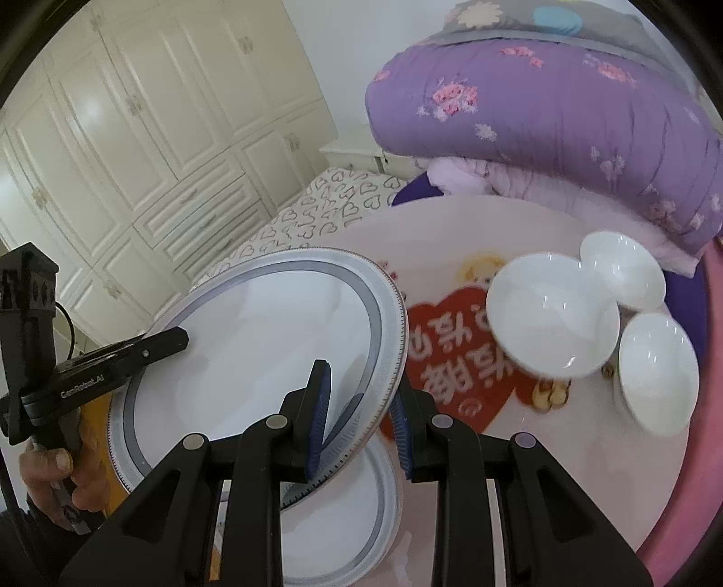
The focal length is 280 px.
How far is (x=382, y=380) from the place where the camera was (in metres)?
0.104

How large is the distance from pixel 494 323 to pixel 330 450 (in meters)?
0.167

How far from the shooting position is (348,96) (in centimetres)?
145.8

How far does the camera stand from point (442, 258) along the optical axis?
0.349m

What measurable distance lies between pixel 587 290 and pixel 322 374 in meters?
0.243

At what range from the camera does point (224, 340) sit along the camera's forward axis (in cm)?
18.6

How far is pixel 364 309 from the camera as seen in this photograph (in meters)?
0.144

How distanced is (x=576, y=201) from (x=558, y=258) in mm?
448

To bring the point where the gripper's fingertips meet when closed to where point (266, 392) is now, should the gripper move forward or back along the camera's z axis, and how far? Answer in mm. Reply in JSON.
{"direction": "forward", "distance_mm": 28}

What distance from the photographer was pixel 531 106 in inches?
13.80

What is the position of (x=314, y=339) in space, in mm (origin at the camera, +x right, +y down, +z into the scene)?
(-25, 24, 163)

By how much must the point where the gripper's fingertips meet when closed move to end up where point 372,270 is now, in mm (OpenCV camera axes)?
(8, -52, 22)

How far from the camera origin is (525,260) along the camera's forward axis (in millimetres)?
223

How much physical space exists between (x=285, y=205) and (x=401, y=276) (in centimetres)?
170.5

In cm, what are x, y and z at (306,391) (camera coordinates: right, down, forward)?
(-1.8, 3.3, 9.5)

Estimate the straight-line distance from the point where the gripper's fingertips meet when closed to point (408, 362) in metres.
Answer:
0.156

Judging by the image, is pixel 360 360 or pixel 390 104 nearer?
pixel 360 360

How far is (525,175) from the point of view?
538 mm

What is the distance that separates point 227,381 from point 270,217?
182.7cm

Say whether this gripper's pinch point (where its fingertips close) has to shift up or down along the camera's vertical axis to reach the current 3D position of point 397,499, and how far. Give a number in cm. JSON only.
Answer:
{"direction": "down", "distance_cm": 11.1}

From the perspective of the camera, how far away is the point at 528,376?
0.220 m

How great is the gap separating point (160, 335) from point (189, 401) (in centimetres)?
5.3

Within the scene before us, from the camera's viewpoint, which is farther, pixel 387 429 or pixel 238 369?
pixel 387 429

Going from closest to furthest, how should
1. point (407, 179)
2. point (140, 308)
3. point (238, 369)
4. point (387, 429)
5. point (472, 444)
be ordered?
1. point (472, 444)
2. point (238, 369)
3. point (387, 429)
4. point (407, 179)
5. point (140, 308)

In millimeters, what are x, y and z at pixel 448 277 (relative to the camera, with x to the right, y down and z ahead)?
(113, -26, 328)

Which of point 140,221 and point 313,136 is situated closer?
point 140,221

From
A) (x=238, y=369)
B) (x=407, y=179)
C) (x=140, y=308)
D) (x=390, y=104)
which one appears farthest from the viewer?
(x=140, y=308)
